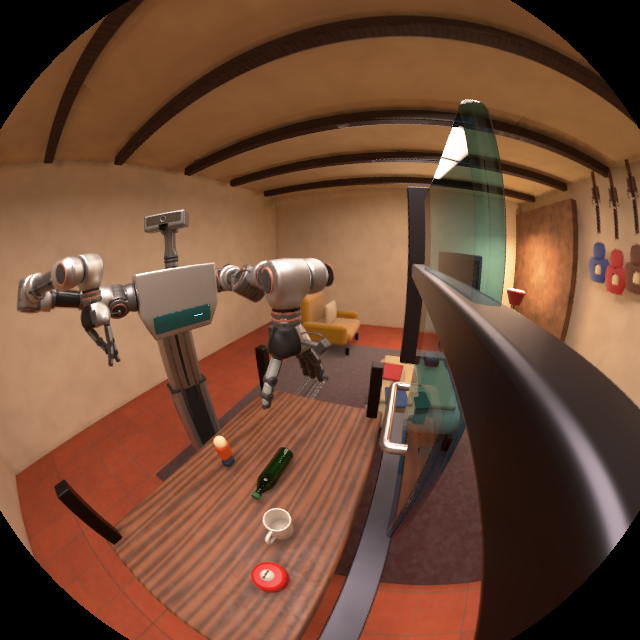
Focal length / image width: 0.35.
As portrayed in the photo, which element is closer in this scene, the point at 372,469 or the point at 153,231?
the point at 153,231

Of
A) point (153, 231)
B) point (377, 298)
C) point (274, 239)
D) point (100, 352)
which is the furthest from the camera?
point (274, 239)

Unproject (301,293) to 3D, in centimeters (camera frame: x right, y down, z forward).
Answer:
(-3.3, -4.8, 40.2)

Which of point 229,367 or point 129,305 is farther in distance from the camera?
point 229,367

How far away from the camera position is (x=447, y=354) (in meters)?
0.143

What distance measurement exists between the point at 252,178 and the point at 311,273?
3.531 metres

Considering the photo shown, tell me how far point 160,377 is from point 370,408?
297.8 centimetres

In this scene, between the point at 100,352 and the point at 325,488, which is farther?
the point at 100,352

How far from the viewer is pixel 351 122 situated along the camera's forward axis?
1.487m

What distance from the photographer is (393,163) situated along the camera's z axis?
2654mm

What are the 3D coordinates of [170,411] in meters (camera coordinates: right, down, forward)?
(-1.709, 1.046, 2.020)

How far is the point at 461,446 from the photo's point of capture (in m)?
1.499

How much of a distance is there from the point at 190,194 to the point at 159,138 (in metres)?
1.344

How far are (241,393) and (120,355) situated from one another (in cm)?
165.4

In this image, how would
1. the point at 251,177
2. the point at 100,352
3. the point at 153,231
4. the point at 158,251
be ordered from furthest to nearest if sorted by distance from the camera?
the point at 251,177
the point at 158,251
the point at 100,352
the point at 153,231

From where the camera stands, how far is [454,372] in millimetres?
118

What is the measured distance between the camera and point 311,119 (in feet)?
5.248

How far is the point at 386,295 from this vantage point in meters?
4.625

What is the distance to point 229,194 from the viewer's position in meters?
3.438

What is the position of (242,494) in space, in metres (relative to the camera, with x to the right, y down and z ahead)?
(-0.272, 0.613, 0.588)

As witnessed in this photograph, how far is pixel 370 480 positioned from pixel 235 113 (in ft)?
10.817

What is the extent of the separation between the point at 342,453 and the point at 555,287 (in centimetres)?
379.3

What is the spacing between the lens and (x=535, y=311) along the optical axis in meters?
2.600
